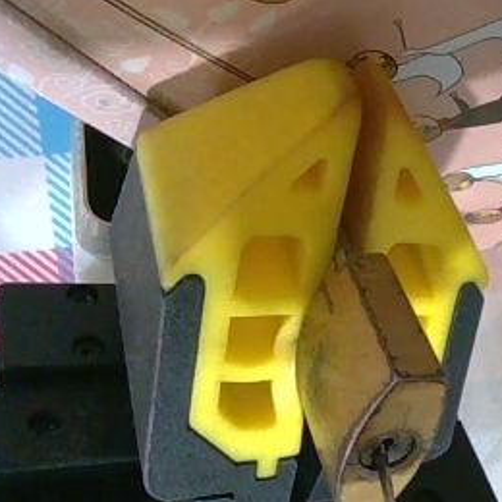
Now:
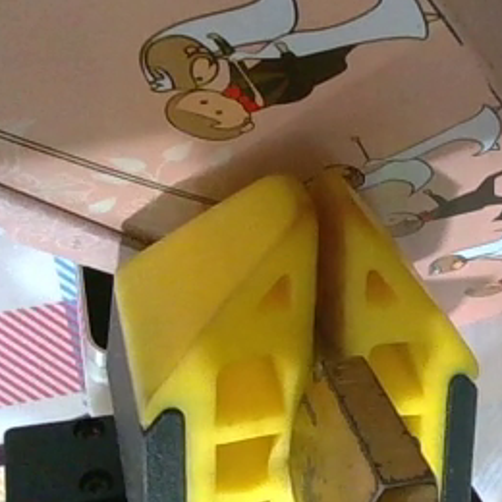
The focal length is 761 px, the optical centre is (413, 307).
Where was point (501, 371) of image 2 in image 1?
[487, 334]
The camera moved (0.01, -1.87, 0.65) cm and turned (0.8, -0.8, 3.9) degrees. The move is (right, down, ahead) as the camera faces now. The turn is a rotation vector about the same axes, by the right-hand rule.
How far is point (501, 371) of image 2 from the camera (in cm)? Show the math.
In image 1: (487, 334)
Lens distortion: small
Corrected for the turn = (487, 334) rotated by (-0.8, 0.8, -3.9) degrees = (500, 339)
Shift in y = 339 - 371 = -32 px
Pixels from centre = 339 - 307 = 32 px
Depth = (focal length · move down - pixels from centre · move ahead) / shift = (761 · (-1.87) - 32 · 0.65) / (-32) = (-1423.07 - 20.8) / (-32) = -1443.87 / (-32) = 45.1 cm
